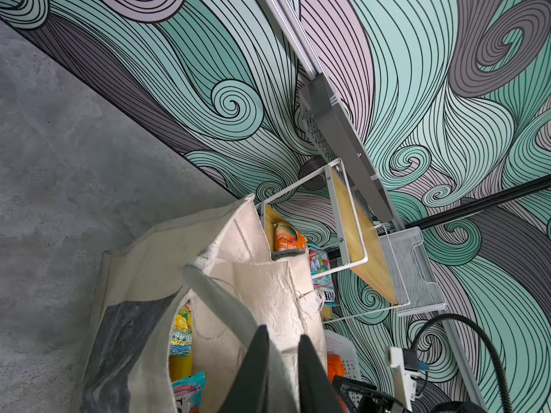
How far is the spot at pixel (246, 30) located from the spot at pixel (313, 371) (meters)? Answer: 0.526 meters.
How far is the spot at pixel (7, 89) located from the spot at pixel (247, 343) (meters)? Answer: 0.543 meters.
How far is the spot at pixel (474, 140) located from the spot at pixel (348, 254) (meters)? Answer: 0.570 meters.
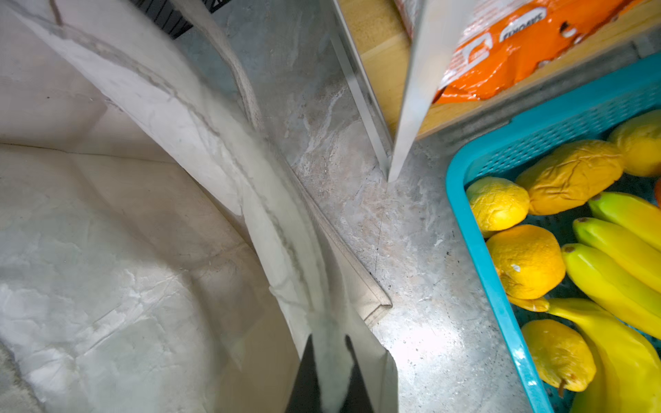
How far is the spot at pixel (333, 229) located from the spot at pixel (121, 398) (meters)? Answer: 0.247 meters.
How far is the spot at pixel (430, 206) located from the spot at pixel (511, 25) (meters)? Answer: 0.198 meters.
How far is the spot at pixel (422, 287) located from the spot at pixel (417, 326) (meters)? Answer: 0.049 meters.
